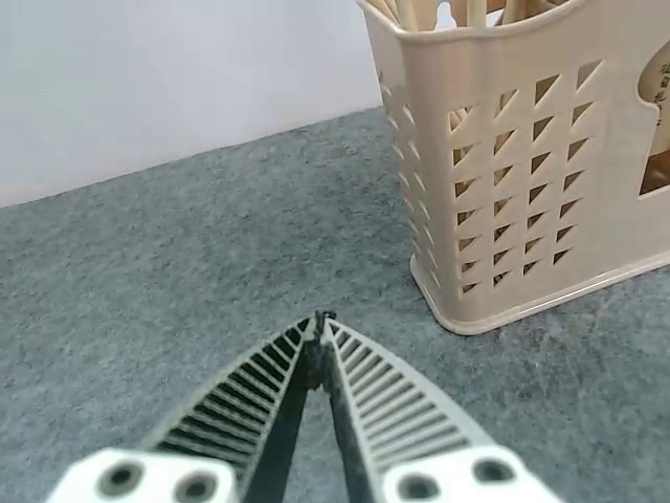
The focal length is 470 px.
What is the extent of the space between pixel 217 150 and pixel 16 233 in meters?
0.202

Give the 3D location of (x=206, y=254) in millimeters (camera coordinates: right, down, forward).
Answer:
(-96, 3, 355)

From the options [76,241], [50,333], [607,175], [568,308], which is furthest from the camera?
[76,241]

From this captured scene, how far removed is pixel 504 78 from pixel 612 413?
0.150 meters

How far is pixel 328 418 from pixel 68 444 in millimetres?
147

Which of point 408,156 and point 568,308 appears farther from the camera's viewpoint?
point 568,308

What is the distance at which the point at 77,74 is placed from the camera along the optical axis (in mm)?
418

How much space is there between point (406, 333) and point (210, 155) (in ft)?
0.968

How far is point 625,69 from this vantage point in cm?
16.6

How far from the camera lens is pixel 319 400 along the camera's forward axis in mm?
243

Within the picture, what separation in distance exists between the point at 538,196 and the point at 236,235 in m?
0.230

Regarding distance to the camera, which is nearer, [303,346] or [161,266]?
[303,346]

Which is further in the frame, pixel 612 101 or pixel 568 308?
pixel 568 308

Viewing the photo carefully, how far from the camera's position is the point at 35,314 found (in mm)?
351

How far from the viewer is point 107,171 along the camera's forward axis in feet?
1.576

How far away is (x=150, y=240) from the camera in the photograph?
385 millimetres

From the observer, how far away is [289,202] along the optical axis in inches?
14.84

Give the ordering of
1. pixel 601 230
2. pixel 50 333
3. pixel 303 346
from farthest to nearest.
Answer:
pixel 50 333
pixel 601 230
pixel 303 346

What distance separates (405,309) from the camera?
0.272m

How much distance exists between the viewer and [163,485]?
0.226ft

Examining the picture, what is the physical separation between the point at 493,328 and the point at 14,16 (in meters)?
0.436

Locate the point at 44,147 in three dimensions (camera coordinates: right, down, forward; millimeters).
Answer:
(-281, -100, 459)

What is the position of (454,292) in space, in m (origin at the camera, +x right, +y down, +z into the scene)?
(0.059, 0.021, 0.233)
